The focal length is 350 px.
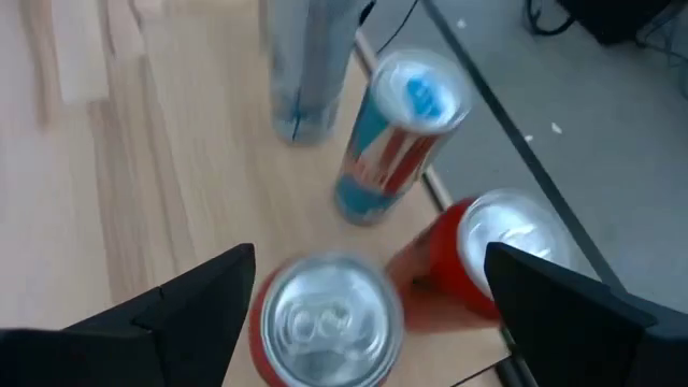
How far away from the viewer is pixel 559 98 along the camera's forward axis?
5.461 feet

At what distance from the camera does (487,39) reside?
177.4 centimetres

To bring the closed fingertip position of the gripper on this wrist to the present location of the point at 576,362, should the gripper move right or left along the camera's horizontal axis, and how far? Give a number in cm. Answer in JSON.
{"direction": "right", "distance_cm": 3.9}

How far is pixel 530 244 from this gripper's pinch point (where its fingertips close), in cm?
9.2

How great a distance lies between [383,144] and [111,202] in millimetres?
258

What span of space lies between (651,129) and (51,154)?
224.3 centimetres

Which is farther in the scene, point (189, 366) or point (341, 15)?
point (341, 15)

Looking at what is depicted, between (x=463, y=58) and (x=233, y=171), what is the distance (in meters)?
1.679

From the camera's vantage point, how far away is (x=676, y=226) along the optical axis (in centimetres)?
144.6

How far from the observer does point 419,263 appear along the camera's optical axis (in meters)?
0.189

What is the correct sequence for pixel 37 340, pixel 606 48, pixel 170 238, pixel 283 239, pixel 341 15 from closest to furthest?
pixel 37 340 < pixel 341 15 < pixel 283 239 < pixel 170 238 < pixel 606 48

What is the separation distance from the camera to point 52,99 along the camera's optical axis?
34.0cm

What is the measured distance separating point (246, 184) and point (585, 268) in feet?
4.720

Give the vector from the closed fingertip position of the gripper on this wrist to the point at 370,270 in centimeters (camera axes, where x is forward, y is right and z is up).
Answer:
(3.8, 0.1, -1.3)

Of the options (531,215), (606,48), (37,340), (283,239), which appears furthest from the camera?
(606,48)

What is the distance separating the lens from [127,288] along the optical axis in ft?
0.917

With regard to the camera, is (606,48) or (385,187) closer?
(385,187)

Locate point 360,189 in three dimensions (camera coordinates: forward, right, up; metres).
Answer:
(0.237, 0.013, 0.004)

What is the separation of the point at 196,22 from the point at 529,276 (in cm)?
38.5

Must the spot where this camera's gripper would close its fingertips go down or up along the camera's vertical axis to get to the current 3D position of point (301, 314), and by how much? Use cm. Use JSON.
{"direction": "down", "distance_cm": 2.7}

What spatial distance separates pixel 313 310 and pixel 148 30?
1.117 ft

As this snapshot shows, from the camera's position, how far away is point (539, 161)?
1.475 m

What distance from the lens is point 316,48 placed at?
216 millimetres

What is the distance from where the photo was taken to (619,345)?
2.45 inches

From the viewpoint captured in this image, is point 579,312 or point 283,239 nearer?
point 579,312

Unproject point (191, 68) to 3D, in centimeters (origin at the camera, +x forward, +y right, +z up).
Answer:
(32.8, -14.2, 12.1)

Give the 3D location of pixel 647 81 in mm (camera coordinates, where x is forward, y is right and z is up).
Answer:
(1817, 1611, 606)
